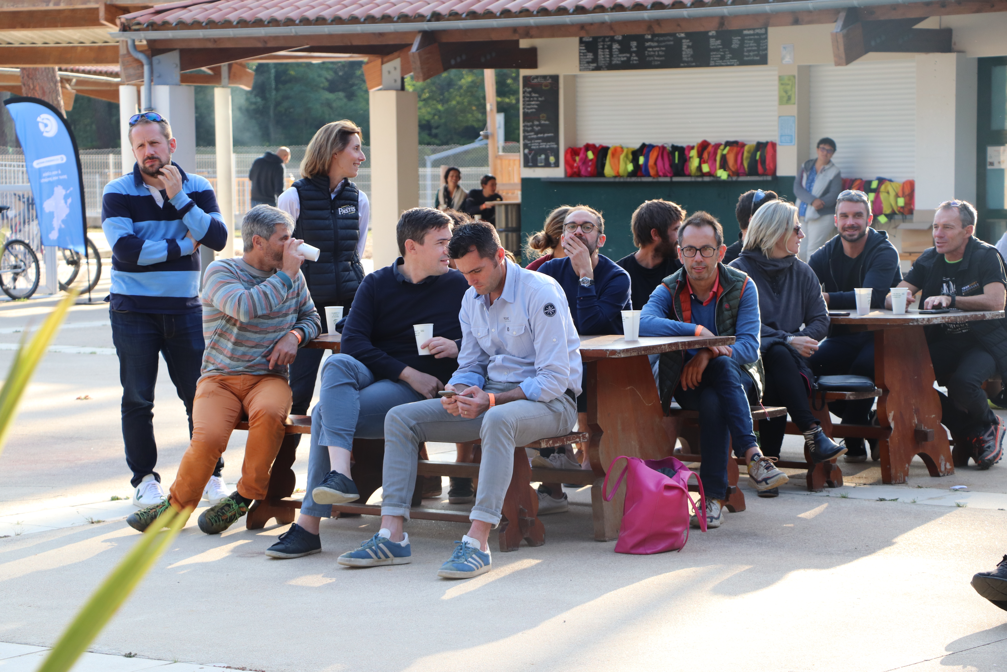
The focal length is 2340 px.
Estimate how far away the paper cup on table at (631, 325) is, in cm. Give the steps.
Opposite edges: (631, 310), (631, 340)
Physical size ≈ 13.0 cm
Size in pixels = 340 - 310 = 30 px
Depth = focal length × physical size / size in pixels = 2340 × 13.0 / 30 = 1014.0 cm
